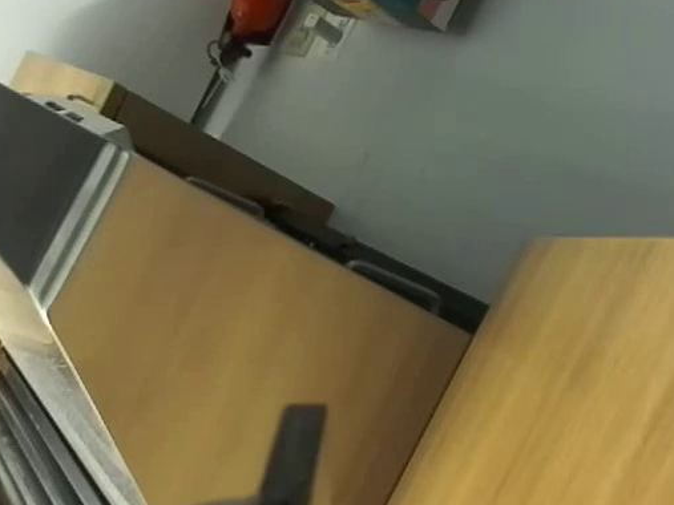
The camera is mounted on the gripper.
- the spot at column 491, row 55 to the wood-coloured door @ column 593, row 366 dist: 83.2 cm
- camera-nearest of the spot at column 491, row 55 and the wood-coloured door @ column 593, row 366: the wood-coloured door @ column 593, row 366
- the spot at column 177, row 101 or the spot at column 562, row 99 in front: the spot at column 562, row 99
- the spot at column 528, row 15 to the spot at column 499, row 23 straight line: 5.1 cm
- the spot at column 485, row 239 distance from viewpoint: 112.8 cm
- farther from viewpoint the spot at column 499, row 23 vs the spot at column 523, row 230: the spot at column 499, row 23
